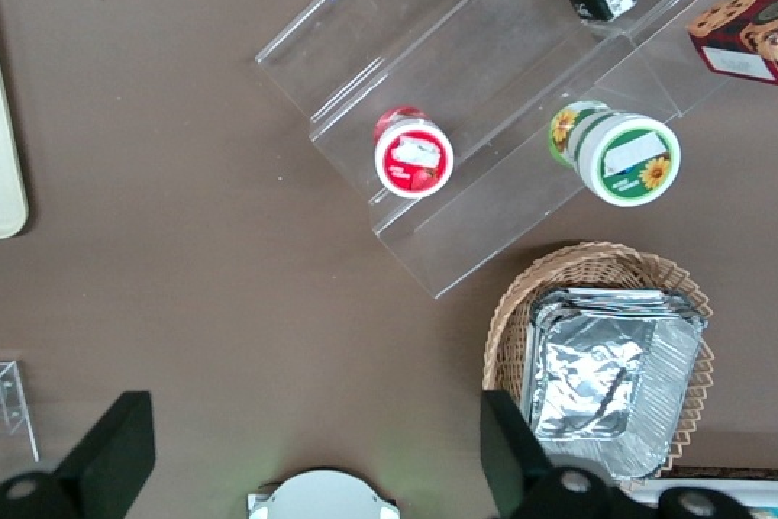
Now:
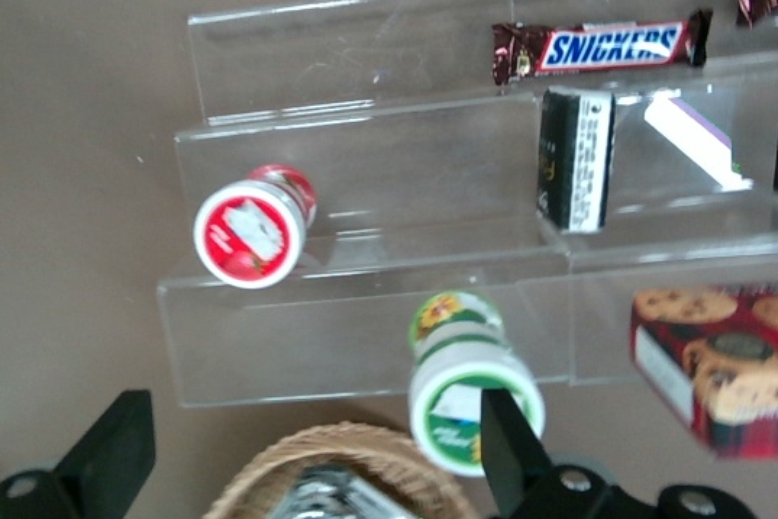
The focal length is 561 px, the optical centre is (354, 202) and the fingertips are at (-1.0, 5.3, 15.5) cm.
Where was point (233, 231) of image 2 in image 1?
[404, 162]
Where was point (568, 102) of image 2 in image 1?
out of view
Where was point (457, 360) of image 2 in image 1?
[598, 138]
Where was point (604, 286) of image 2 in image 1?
[663, 38]
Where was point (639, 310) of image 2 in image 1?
[696, 35]
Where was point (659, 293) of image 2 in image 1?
[703, 15]
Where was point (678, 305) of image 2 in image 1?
[721, 13]
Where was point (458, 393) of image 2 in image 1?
[613, 154]
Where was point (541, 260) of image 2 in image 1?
[607, 49]
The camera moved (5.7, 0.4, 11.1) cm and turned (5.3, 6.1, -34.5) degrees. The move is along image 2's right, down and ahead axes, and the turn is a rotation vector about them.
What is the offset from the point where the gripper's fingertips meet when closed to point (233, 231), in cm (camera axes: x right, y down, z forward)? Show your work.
Match in image 1: (404, 162)
Lens distortion: small
Without the rotation = (404, 162) rotated by (-5.3, -6.1, 34.5) degrees = (346, 229)
Parallax in x = 346 - 233 = 113 px
Pixels from centre = 346 - 354 = -8 px
Depth = (focal length · move right - pixels from centre · move ahead) / parallax = (561 · 5.7 - (-8) · 11.1) / 113 = (3197.7 - (-88.8)) / 113 = 3286.5 / 113 = 29.1 cm
Right of the camera = (x - centre x) · depth / focal length = (233 - 354) · 29.1 / 561 = -6.3 cm
Down from the camera = (y - centre y) · depth / focal length = (231 - 202) · 29.1 / 561 = 1.5 cm
From the fingertips = (right, down, depth) - fingertips = (-6.3, 1.5, 29.1) - (-1.0, 5.3, 15.5) = (-5.3, -3.8, 13.6) cm
Would the fingertips close on that exact spot? no
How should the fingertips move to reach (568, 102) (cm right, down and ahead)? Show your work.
Match in image 1: out of view, so can't triangulate
Depth by eye ≈ 29.5 cm
Right of the camera = (x - centre x) · depth / focal length = (568 - 354) · 29.5 / 561 = 11.3 cm
Down from the camera = (y - centre y) · depth / focal length = (102 - 202) · 29.5 / 561 = -5.3 cm
From the fingertips = (right, down, depth) - fingertips = (11.3, -5.3, 29.5) - (-1.0, 5.3, 15.5) = (12.3, -10.6, 14.0) cm
Would the fingertips close on that exact spot? no
